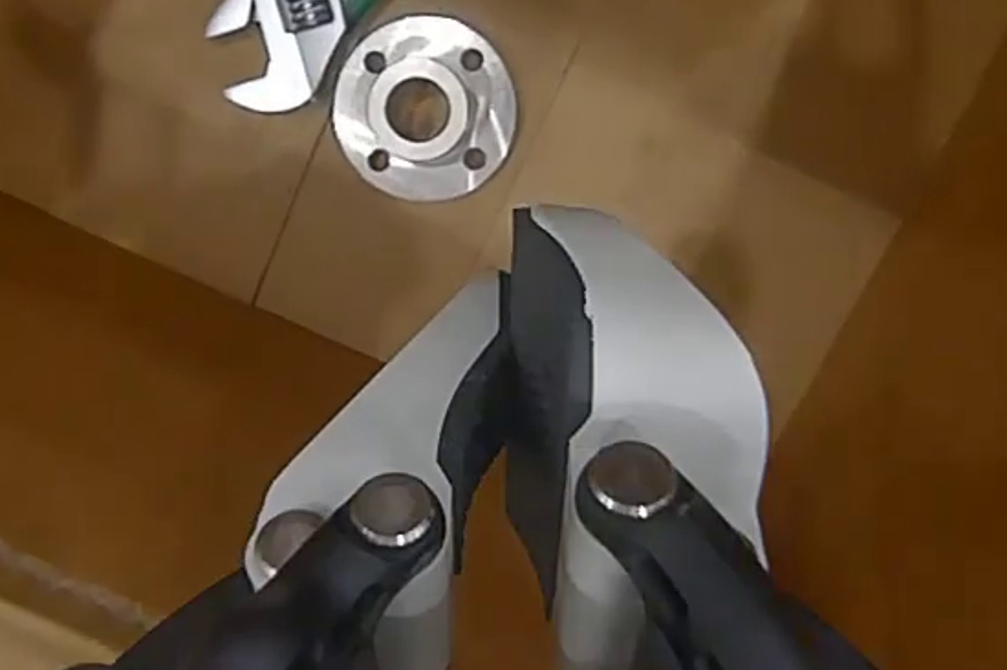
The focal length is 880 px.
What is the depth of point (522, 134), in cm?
27.5
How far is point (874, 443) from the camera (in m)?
0.239
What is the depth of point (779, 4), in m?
0.263
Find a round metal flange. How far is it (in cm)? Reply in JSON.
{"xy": [420, 92], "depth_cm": 26.9}
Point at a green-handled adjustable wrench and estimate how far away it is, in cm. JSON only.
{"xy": [306, 11], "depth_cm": 26.1}
